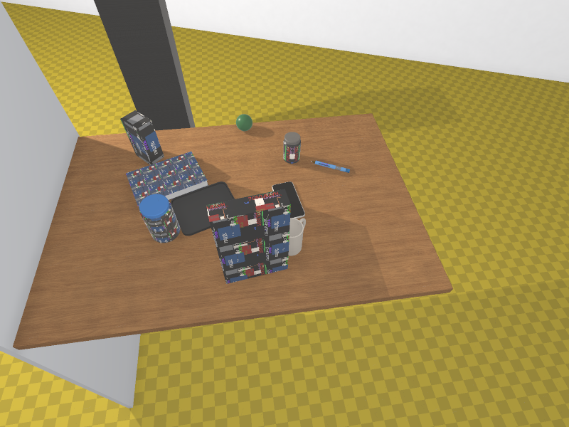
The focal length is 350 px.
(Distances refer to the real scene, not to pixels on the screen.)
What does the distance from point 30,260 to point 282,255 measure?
0.731 meters

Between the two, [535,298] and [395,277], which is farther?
[535,298]

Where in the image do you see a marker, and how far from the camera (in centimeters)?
[331,166], 129.5 centimeters

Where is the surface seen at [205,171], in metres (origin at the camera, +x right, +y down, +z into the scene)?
(-0.292, -0.156, 1.287)

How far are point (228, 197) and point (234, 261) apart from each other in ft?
1.114

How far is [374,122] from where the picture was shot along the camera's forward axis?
147.1 cm

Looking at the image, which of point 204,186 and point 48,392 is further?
point 48,392

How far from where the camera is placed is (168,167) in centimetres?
125.8

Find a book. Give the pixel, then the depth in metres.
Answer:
(168, 178), 1.227 metres

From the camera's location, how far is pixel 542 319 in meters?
1.937

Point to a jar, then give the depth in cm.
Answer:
(291, 147), 124.5 cm

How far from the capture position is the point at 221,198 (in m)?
1.208

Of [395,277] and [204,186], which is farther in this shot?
[204,186]

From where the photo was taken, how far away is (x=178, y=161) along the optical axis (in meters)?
1.278

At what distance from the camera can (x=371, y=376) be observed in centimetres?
175.1

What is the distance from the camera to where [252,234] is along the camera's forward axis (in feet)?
2.800

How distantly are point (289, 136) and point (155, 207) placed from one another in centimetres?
52.3

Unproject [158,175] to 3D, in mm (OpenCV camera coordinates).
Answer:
(-443, -134, 1234)

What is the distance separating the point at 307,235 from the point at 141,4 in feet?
4.973

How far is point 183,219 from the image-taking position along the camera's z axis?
1151mm
